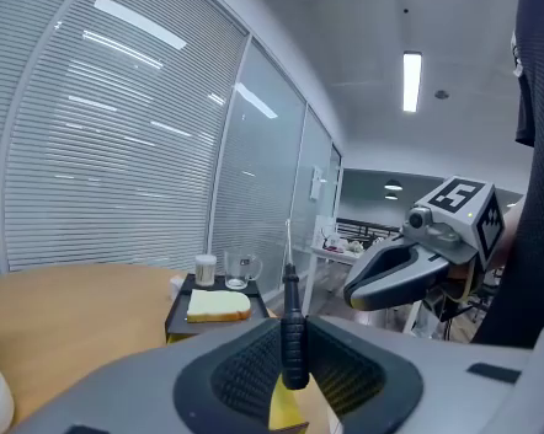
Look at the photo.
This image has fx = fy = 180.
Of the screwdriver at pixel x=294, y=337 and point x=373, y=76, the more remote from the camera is point x=373, y=76.
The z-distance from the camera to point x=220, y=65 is one thousand thirty-one millimetres.
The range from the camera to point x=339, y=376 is sixty-nine millimetres.
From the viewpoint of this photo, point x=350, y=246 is one thousand five hundred sixty-six millimetres away.
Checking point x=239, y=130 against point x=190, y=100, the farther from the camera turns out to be point x=239, y=130.
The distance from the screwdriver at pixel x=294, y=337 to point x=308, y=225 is two thousand five hundred thirty-three millimetres.
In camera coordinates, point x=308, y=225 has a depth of two thousand five hundred eighty-four millimetres.
